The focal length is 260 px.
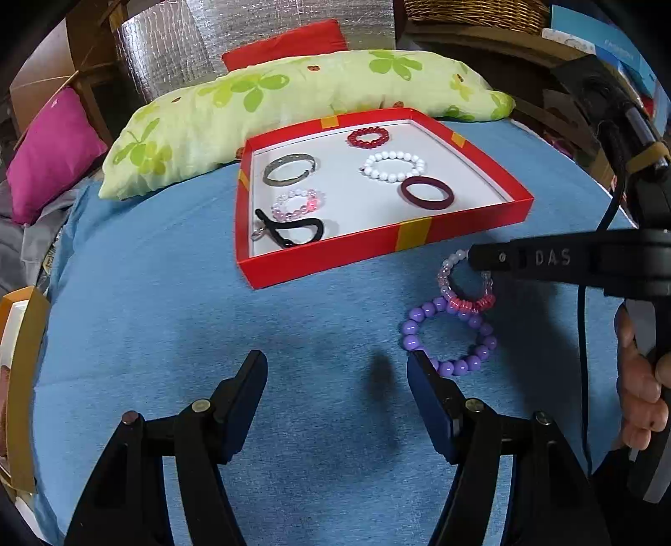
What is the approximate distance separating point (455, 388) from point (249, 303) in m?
0.15

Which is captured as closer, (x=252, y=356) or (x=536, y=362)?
(x=252, y=356)

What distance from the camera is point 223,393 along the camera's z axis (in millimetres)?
81

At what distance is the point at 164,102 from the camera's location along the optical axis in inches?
12.14

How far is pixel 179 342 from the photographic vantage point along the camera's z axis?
0.17 m

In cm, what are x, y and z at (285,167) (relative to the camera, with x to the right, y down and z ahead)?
(-6.1, -14.9, 29.0)

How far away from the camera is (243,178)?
0.822 feet

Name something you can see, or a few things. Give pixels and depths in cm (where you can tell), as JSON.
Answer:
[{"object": "red tray", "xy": [335, 262], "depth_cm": 18.5}, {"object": "white bead bracelet", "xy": [393, 166]}, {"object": "dark red ring", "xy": [427, 192]}, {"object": "silver bangle", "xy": [289, 169]}, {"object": "black hair tie", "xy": [293, 233]}, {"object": "magenta cushion", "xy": [50, 155]}]

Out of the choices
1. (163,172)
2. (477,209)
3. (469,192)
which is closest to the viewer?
(477,209)

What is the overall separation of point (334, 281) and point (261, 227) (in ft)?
0.31

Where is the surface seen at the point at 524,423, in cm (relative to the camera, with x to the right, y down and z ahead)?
(6.6, 4.7, 6.2)

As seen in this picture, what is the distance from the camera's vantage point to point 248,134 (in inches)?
12.14

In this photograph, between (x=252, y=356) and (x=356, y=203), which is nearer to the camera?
(x=252, y=356)

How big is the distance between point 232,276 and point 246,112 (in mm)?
260

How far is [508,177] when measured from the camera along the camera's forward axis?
203 mm

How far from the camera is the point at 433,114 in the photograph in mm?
342

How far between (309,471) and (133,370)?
0.541ft

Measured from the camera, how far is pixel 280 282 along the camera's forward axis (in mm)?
189
